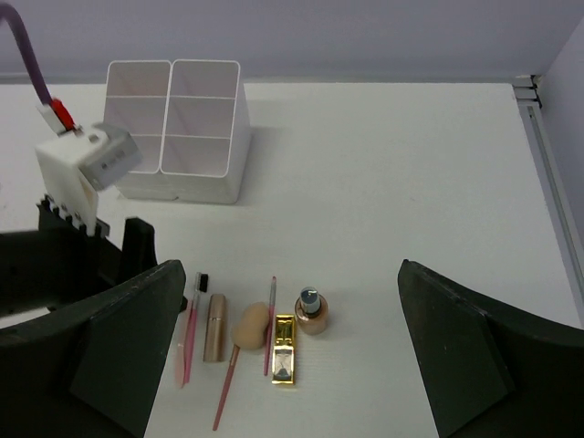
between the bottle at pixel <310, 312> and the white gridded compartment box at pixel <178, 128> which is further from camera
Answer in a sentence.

Checking the bottle at pixel <310, 312> against the white gridded compartment box at pixel <178, 128>, the farther from the camera turns out to be the white gridded compartment box.

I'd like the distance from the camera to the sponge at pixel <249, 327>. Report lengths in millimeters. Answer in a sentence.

The sponge at pixel <249, 327> sits 404 mm from the camera.

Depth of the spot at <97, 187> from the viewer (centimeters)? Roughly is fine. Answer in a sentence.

In camera coordinates, the spot at <97, 187> has a depth of 23 cm.

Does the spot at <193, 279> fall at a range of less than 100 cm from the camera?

yep

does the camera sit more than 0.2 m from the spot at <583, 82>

yep

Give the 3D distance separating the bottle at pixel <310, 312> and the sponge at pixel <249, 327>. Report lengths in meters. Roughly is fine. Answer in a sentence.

The estimated distance from the sponge at pixel <249, 327> to the bottle at pixel <310, 312> is 0.08 m.

